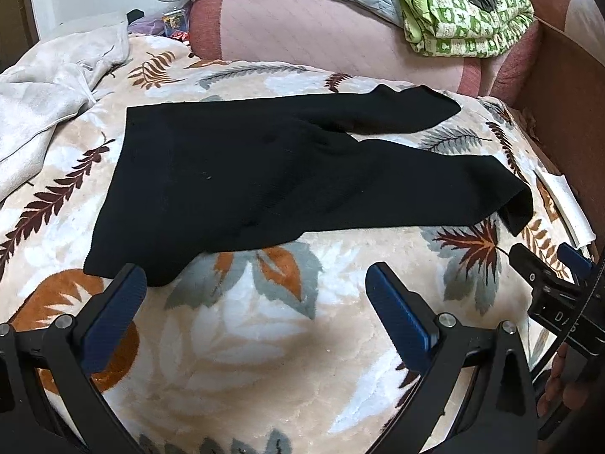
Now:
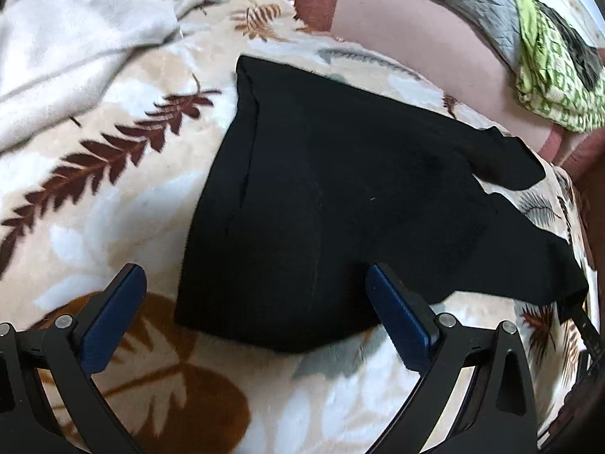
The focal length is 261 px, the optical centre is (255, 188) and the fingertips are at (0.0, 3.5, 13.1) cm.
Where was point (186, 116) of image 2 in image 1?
[94, 162]
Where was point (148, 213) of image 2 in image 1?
[75, 224]
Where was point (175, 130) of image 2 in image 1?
[87, 172]
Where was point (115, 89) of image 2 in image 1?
[49, 156]
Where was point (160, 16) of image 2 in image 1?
[71, 96]
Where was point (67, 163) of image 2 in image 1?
[28, 209]
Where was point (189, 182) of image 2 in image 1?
[95, 201]
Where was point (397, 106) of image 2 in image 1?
[262, 103]
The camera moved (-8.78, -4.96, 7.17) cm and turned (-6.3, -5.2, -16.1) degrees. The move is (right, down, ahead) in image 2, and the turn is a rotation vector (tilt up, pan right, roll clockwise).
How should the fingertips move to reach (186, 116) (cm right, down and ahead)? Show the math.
Same point in image 1: (94, 162)
Lens distortion: too large to triangulate
Depth ≈ 19.1 cm
Right of the camera ≈ -5.3 cm
Down from the camera ≈ -5.6 cm
From the fingertips = (right, down, depth) − fingertips = (-5.3, -5.6, 19.1) − (0.0, 3.5, 13.1) = (-5.3, -9.1, 6.0) cm
Between the fingers? no
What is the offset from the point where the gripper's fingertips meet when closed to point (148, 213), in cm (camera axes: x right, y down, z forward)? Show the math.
Same point in image 1: (75, 224)
Lens distortion: too large to triangulate
Depth ≈ 14.9 cm
Right of the camera ≈ -6.5 cm
Down from the camera ≈ 1.5 cm
From the fingertips = (right, down, depth) − fingertips = (-6.5, 1.5, 14.9) − (0.0, 3.5, 13.1) = (-6.5, -2.0, 1.8) cm
Between the fingers? no
